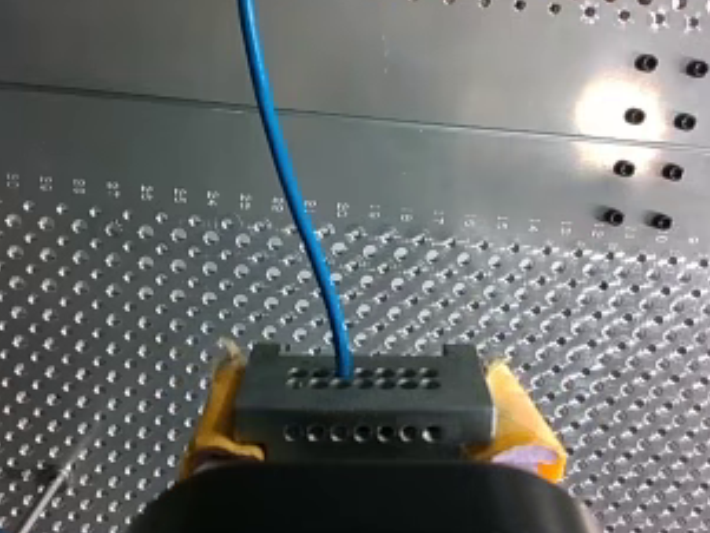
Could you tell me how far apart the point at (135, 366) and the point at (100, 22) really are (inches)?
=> It comes to 8 in.
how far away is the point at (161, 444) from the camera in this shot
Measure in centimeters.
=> The depth is 48 cm.
